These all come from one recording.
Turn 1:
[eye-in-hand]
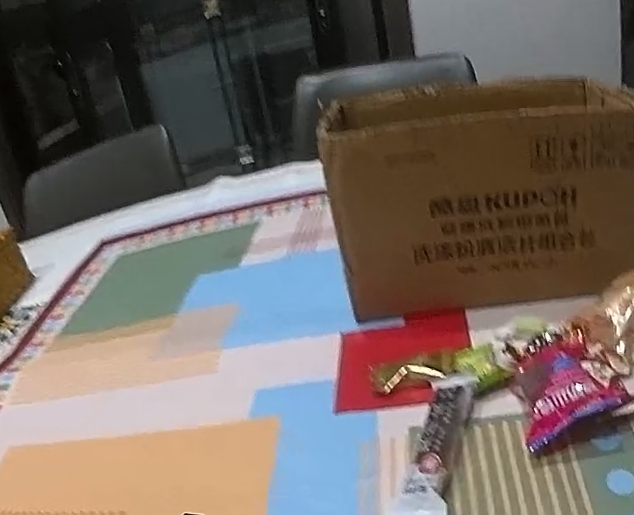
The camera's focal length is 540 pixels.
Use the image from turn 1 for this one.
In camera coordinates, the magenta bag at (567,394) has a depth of 26.0 centimeters.
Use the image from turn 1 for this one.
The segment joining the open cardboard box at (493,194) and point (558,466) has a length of 18.4 centimeters.
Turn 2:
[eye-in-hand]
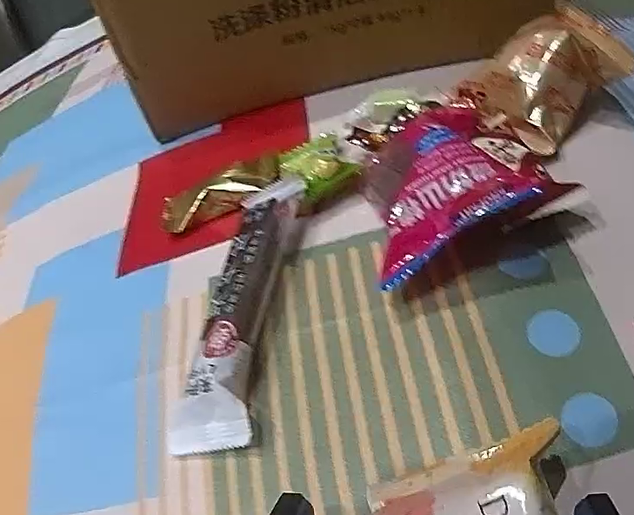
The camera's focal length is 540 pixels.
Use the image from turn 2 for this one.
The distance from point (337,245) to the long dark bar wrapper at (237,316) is 5.1 centimeters.
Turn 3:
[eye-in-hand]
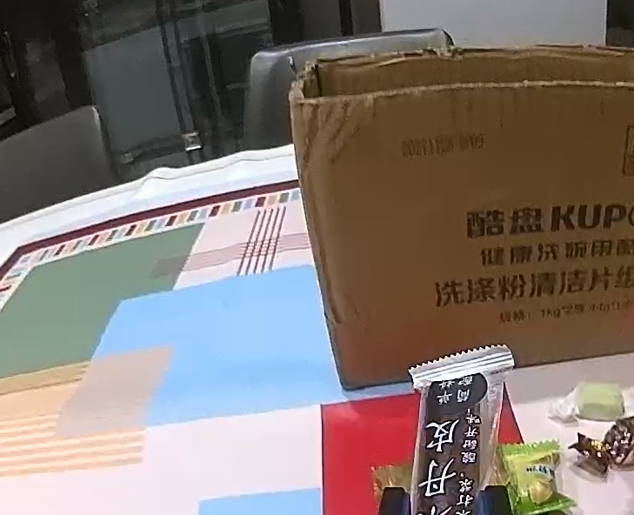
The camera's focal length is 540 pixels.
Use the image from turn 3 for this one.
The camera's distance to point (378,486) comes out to 21.7 centimeters.
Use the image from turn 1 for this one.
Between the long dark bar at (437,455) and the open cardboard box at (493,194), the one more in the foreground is the long dark bar.
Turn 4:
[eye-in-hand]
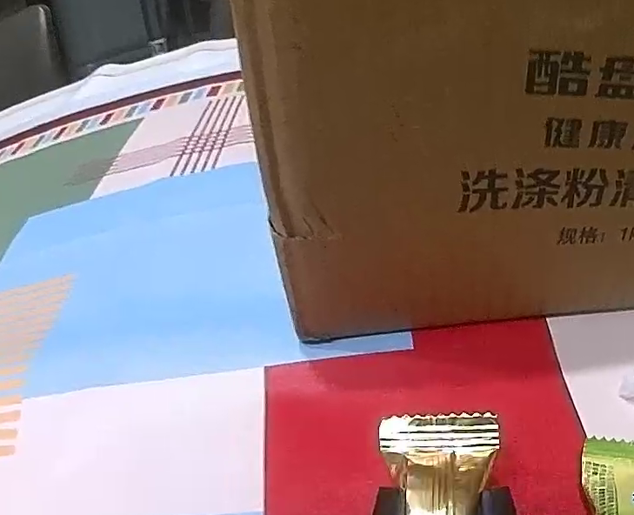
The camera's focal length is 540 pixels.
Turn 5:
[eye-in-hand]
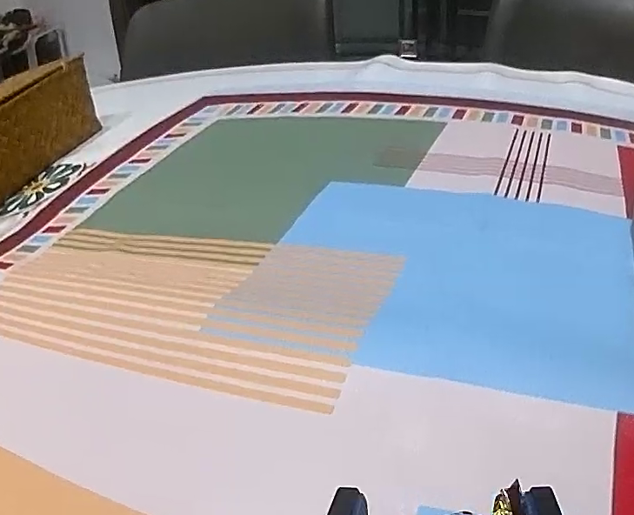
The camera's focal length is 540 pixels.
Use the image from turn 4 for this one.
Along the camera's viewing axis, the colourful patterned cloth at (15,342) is 21.7 centimeters out.
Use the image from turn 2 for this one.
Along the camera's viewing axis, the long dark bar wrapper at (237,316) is 17.2 centimeters out.
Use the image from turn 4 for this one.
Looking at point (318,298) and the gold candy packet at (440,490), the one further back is point (318,298).
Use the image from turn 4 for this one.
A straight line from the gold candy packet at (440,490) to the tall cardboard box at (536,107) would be 9.6 centimeters long.
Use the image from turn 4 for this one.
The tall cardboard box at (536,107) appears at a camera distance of 12.3 centimeters.
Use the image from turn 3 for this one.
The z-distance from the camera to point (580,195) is 21.1 centimeters.
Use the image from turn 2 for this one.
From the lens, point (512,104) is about 21.2 centimeters away.
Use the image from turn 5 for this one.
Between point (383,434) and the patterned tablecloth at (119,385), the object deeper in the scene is the patterned tablecloth at (119,385).
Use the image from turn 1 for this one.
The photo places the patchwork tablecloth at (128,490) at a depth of 32.4 centimeters.
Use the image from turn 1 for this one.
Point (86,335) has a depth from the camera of 53.9 centimeters.
